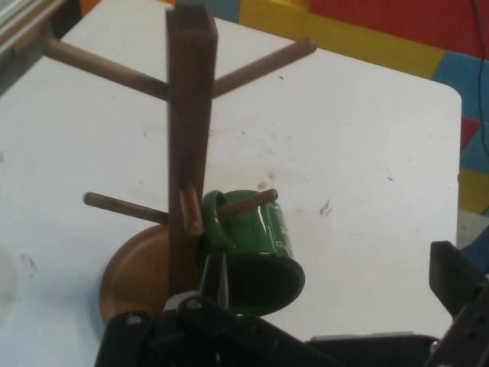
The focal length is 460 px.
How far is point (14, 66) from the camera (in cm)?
87.9
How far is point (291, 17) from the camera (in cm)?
98.4
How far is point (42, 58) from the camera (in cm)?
64.4
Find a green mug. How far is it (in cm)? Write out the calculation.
Position in the image: (265, 279)
Endpoints: (226, 193), (270, 312)
Apparent size = sqrt((270 - 226)**2 + (312 - 193)**2) = 127 px
True size ~ 10.6 cm
Distance = focal length * true size / apparent size = 460 * 10.6 / 127 = 38.4 cm
